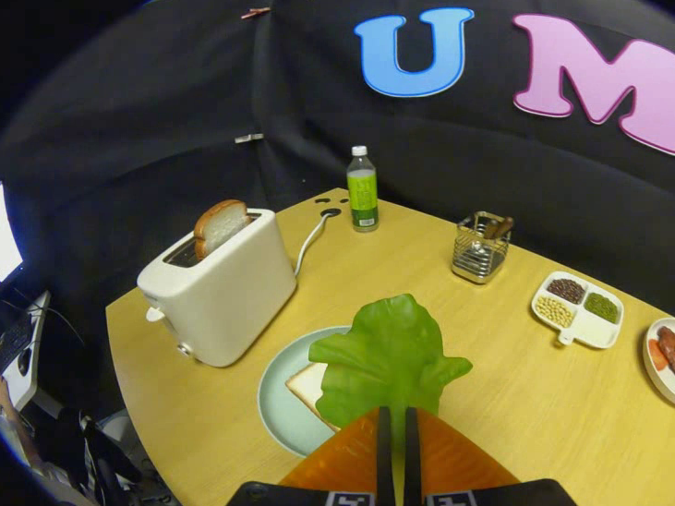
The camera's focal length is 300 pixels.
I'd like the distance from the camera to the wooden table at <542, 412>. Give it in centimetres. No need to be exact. 24 cm
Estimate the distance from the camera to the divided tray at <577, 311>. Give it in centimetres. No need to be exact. 34 cm
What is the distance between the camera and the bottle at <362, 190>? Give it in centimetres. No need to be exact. 62 cm
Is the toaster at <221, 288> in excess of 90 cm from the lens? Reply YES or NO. NO
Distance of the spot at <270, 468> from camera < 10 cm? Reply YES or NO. NO
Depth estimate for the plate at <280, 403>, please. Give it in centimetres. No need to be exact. 31 cm
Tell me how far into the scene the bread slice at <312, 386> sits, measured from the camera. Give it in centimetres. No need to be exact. 31 cm
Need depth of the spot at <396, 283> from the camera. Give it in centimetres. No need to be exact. 50 cm
